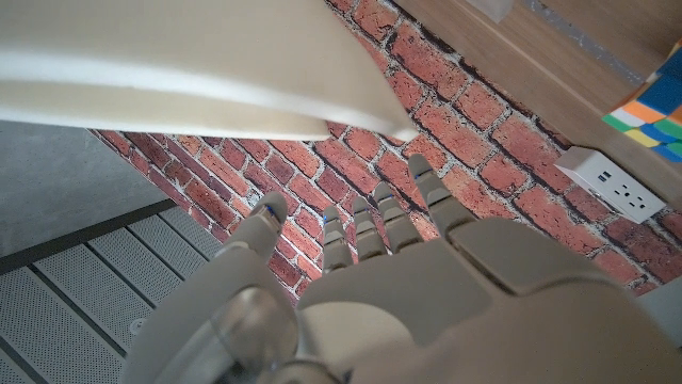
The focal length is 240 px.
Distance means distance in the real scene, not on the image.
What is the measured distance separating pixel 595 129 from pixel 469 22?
23.5 cm

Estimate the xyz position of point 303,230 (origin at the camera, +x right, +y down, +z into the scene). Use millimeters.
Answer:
(-99, 92, 722)

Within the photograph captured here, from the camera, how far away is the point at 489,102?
0.490 m

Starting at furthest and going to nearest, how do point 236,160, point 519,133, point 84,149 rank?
point 84,149 → point 236,160 → point 519,133

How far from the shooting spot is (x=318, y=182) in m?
0.656

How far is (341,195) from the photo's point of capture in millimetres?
645

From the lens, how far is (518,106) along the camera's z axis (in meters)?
0.479

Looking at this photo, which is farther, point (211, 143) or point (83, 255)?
point (83, 255)

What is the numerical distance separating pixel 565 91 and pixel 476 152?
0.211 meters

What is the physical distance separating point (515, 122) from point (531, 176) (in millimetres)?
114

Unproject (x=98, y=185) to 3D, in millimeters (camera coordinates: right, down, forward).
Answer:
(-1209, -61, 1206)

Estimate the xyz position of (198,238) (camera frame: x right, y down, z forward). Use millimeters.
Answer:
(-968, 263, 1675)

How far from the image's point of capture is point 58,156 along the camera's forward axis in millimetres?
971

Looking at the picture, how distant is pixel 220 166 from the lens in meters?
0.744

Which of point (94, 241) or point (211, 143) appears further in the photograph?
point (94, 241)

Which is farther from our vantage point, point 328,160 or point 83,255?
point 83,255

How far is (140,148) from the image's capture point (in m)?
0.815

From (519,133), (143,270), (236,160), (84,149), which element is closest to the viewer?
(519,133)

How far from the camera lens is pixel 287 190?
2.276 feet

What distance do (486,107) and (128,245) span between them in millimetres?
1803

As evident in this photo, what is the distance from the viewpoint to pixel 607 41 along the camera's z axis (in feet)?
0.666

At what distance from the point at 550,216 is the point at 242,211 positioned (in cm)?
82.2

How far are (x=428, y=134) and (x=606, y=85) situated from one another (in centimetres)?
30.1
